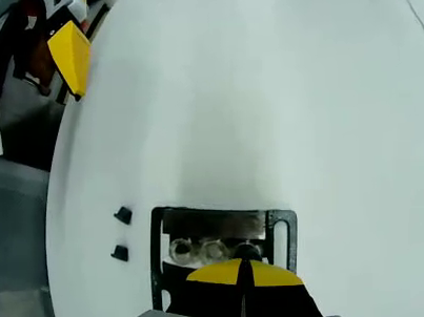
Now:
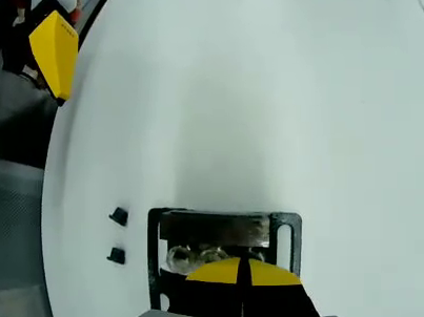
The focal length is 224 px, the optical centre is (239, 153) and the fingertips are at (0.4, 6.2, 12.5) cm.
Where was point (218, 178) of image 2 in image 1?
[217, 178]
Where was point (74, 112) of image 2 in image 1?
[77, 117]
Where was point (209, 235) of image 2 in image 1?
[209, 229]
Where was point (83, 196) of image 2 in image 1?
[88, 196]
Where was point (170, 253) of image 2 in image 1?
[173, 245]
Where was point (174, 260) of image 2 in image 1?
[176, 253]
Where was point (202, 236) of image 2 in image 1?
[203, 231]
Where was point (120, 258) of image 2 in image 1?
[124, 256]
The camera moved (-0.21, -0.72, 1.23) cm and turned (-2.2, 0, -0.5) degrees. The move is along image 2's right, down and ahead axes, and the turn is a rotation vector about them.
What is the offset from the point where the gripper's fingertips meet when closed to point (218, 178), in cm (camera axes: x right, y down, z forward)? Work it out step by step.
Match in image 1: (217, 178)
Lens distortion: small
Corrected for the turn = (217, 178) rotated by (2.2, 0, 0.5) degrees = (217, 169)
Shift in y = 169 - 178 = -9 px, too small to triangulate
Depth ≈ 19.5 cm
Right of the camera = (x - centre x) · depth / focal length = (218 - 239) · 19.5 / 224 = -1.8 cm
Down from the camera = (y - centre y) · depth / focal length = (178 - 153) · 19.5 / 224 = 2.2 cm
Offset = (right, down, depth) - fingertips = (-1.8, 2.2, 19.5) - (0.4, 6.2, 12.5) = (-2.2, -4.0, 7.0) cm
If I closed now, would that point be between the fingertips? no
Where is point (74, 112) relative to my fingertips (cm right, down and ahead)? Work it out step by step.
Match in image 1: (77, 117)
Lens distortion: too large to triangulate
Depth ≈ 22.8 cm
Right of the camera ≈ -21.4 cm
Down from the camera ≈ -5.3 cm
Offset = (right, down, depth) - fingertips = (-21.4, -5.3, 22.8) - (0.4, 6.2, 12.5) = (-21.8, -11.5, 10.3) cm
If I closed now, would that point be between the fingertips? no
